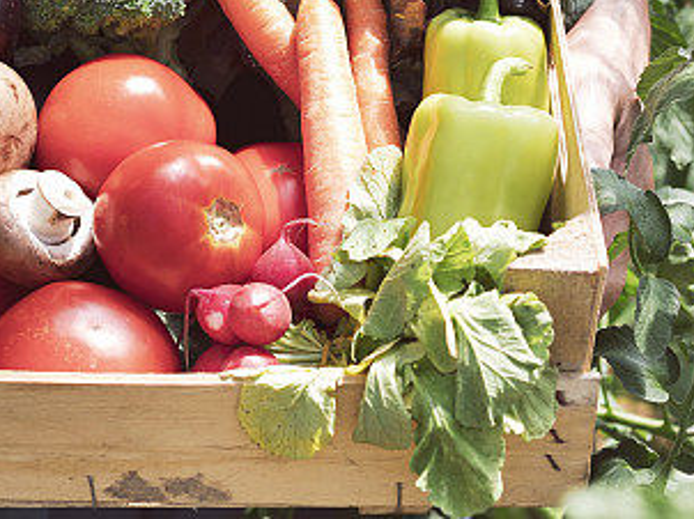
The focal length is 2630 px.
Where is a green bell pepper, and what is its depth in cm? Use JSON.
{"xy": [479, 157], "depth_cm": 106.7}
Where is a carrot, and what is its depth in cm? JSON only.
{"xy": [327, 120], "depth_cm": 114.1}
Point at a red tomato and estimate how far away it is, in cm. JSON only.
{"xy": [81, 334], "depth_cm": 105.9}
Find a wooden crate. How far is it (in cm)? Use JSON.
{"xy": [65, 409], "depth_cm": 100.9}
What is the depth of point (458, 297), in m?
1.021
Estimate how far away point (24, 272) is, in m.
1.112
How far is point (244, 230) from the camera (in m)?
1.107
